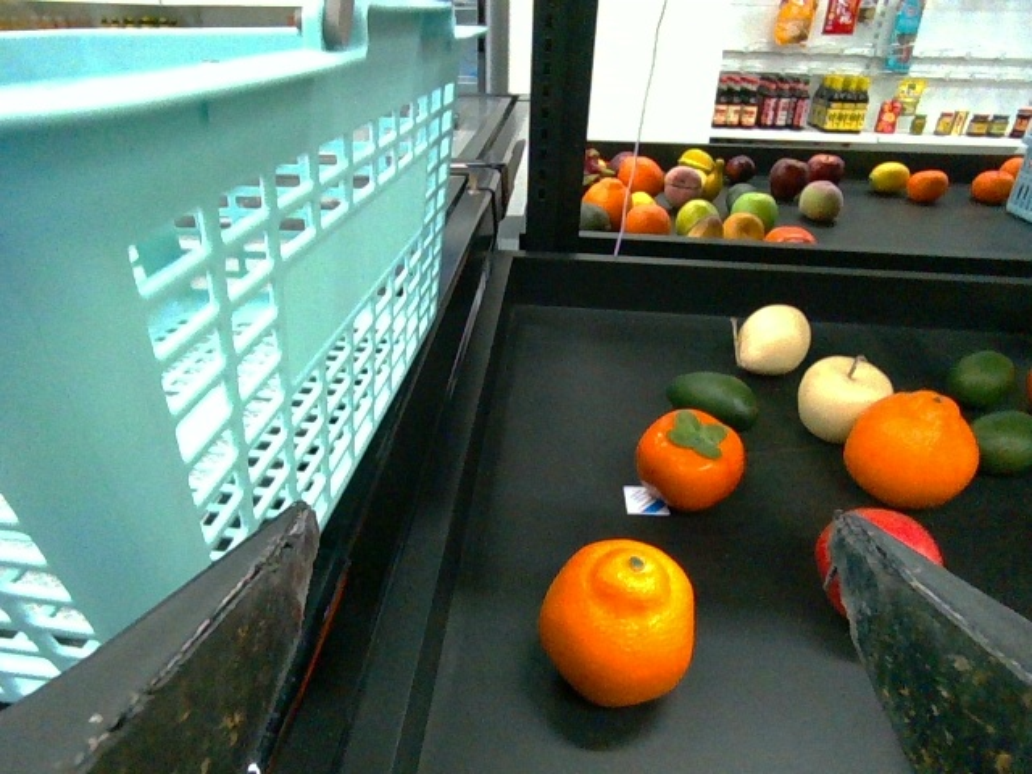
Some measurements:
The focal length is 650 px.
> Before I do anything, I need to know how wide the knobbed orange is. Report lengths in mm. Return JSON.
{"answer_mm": 93}
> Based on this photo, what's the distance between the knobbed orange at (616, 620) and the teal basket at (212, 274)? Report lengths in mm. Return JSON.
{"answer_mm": 290}
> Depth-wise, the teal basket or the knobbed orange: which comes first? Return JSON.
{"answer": "teal basket"}
